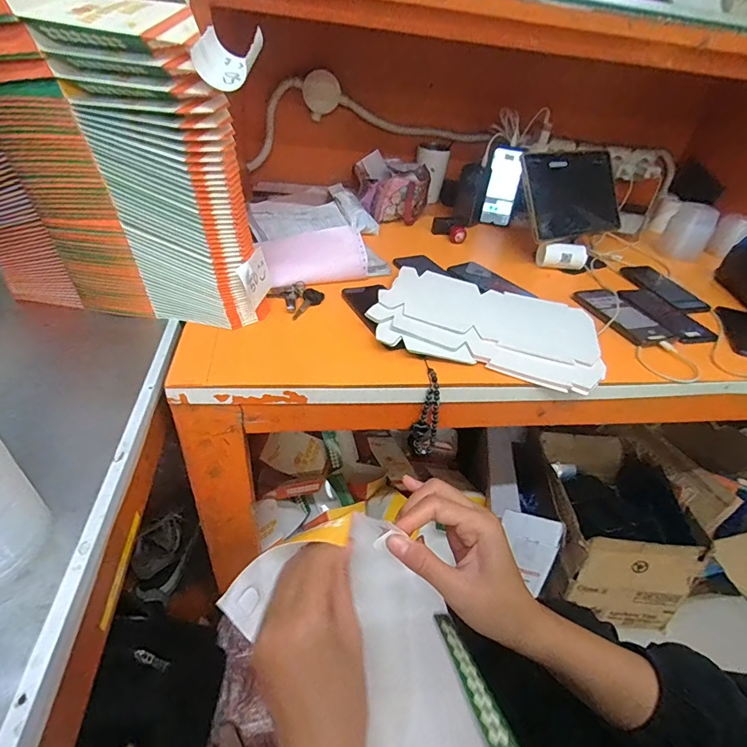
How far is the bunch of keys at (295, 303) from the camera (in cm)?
66.5
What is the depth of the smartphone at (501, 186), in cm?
102.6
